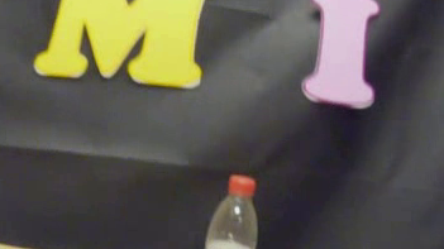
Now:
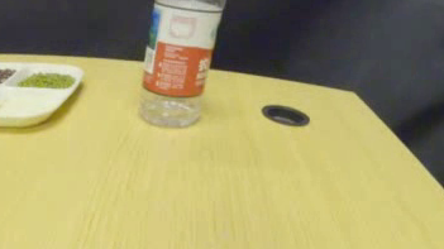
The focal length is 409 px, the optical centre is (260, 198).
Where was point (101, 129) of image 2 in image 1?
out of view
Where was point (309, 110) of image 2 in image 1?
out of view
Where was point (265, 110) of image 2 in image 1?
out of view
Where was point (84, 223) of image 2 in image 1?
out of view
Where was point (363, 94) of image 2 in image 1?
out of view
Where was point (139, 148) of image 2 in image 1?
out of view
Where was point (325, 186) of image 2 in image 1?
out of view
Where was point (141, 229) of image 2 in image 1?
out of view
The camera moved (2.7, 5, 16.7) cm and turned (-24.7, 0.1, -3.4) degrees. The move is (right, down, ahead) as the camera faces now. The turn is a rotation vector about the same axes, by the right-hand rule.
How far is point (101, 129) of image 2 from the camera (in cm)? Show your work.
In image 1: out of view, so can't triangulate
Depth ≈ 35.4 cm
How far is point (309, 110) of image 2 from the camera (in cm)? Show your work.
In image 1: out of view, so can't triangulate
Depth ≈ 48.6 cm
